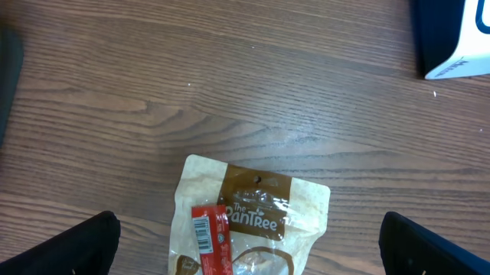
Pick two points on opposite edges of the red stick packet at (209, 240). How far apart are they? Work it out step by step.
Physical span: about 2.9 cm
Endpoints: (197, 242), (229, 238)
Span in pixels = sqrt((229 - 197)^2 + (242 - 238)^2) = 32 px
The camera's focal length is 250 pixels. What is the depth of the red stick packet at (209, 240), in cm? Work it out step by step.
Distance = focal length * physical span / span in pixels = 250 * 2.9 / 32 = 22.7 cm
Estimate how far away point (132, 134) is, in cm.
26.5
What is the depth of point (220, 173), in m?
0.259
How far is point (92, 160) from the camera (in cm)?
26.2
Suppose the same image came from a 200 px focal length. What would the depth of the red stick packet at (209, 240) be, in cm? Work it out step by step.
Distance = focal length * physical span / span in pixels = 200 * 2.9 / 32 = 18.1 cm
